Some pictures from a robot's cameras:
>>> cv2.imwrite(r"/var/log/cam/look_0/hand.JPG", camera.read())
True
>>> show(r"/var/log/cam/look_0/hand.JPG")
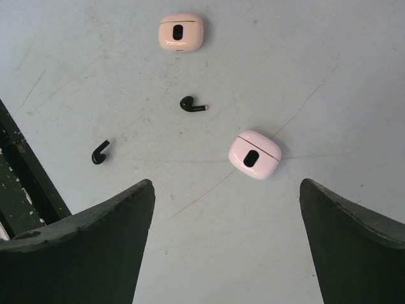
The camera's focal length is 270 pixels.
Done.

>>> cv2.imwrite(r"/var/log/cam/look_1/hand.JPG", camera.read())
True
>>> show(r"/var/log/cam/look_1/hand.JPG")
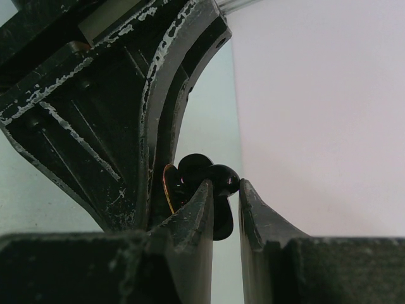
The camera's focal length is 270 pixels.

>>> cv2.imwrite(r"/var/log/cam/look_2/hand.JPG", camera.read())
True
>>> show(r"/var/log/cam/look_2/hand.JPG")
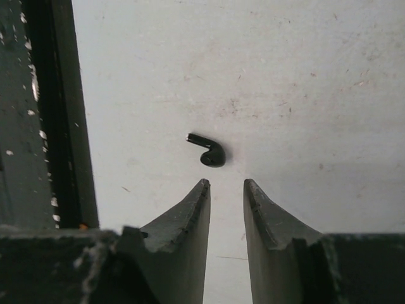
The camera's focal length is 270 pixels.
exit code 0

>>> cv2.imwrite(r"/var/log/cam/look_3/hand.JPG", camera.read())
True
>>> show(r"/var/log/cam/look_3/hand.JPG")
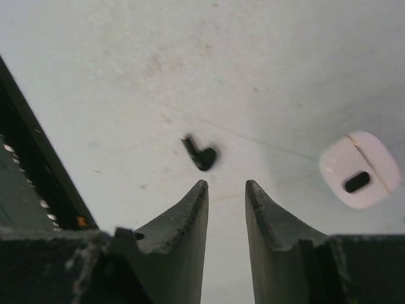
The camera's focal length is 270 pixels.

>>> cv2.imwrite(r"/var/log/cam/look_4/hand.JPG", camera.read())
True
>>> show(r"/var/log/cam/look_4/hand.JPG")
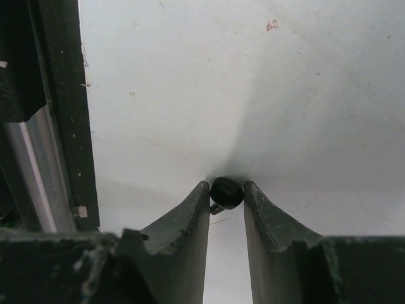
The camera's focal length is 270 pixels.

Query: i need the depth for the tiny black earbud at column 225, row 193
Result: roughly 14.2cm
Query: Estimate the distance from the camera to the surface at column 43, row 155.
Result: roughly 16.7cm
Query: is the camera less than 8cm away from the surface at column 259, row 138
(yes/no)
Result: no
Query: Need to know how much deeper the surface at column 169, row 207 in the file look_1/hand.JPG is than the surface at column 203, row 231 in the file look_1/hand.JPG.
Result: roughly 5.2cm
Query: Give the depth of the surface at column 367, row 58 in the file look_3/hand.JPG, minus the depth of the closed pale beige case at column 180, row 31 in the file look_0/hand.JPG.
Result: -15.0cm
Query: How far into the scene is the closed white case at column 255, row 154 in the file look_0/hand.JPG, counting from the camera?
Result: roughly 28.4cm
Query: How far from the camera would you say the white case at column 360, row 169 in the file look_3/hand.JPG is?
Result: roughly 17.1cm
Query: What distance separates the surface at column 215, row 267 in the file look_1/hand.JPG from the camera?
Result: roughly 59.7cm
